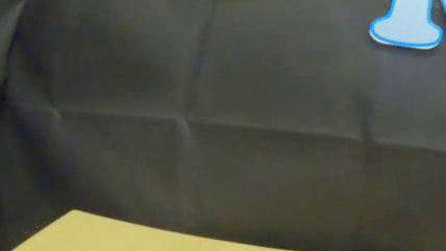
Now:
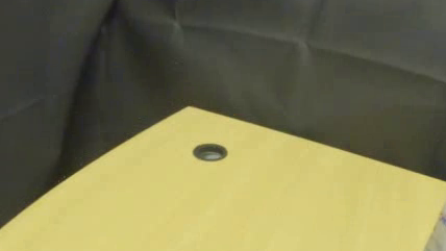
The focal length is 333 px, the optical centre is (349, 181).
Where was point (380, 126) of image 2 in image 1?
[287, 204]
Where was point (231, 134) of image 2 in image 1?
[112, 242]
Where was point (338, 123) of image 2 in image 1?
[237, 208]
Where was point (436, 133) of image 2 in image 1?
[356, 202]
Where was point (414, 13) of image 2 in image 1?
[301, 59]
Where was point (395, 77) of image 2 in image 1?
[292, 142]
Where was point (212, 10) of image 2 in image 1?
[86, 90]
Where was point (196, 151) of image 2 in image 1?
out of view
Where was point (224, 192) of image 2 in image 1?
out of view
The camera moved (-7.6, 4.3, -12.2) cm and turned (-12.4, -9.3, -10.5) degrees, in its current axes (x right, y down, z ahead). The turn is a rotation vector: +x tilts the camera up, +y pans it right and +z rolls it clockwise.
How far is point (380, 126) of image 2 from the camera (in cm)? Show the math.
Same point in image 1: (287, 204)
Lens distortion: too large to triangulate
Estimated depth ≈ 69.6 cm
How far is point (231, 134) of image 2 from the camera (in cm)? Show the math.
Same point in image 1: (112, 242)
Lens distortion: too large to triangulate
Estimated depth ≈ 62.7 cm
